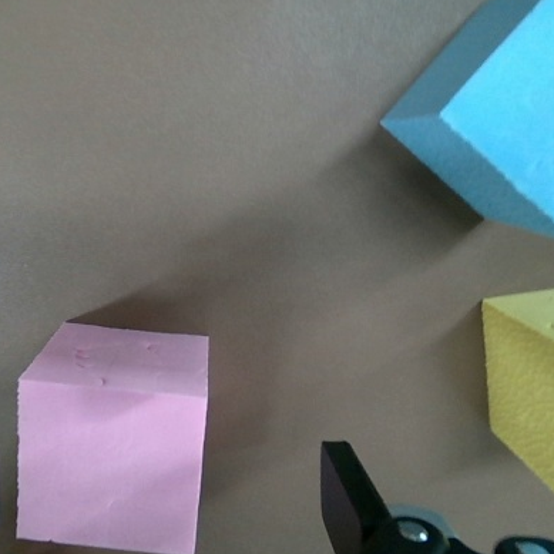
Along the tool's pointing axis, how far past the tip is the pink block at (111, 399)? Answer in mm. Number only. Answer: 13
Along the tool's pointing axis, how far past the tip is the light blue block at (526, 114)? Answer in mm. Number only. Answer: 7
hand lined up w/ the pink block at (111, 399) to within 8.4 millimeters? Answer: No
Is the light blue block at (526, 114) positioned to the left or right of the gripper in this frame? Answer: right
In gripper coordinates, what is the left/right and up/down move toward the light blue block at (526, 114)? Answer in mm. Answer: 108 right, 100 up
